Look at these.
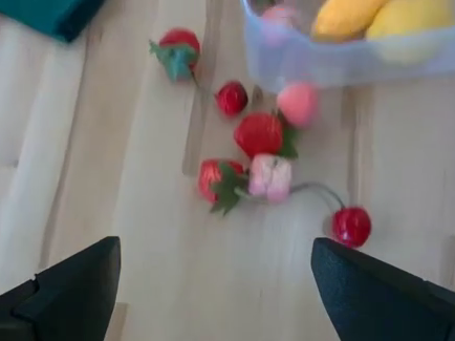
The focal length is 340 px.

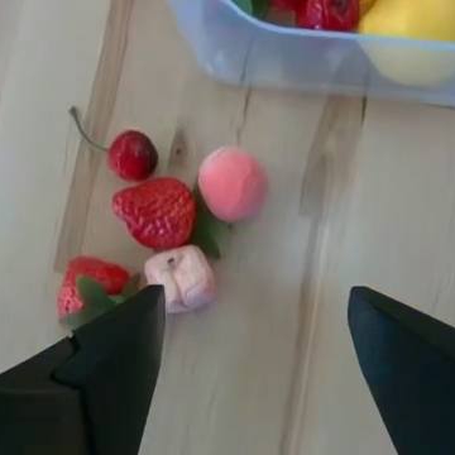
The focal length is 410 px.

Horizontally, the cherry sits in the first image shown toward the right.
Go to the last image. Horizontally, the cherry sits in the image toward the left.
